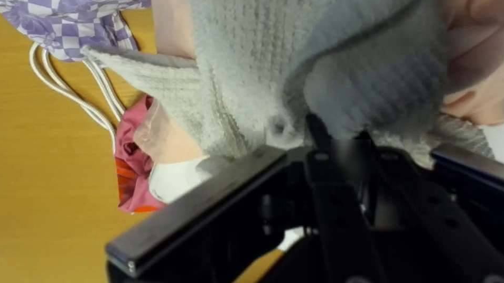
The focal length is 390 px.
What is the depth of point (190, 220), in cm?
9.3
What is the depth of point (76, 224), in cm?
60.9
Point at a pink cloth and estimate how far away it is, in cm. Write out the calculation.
Position in the image: (134, 161)
Edge pixels: (130, 108), (142, 211)
Size in the image = sqrt((142 - 130)**2 + (211 - 108)**2) = 104 px
Real size ~ 12.2 cm
Distance from the camera = focal length * real size / size in the image = 390 * 12.2 / 104 = 45.8 cm
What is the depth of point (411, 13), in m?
0.142
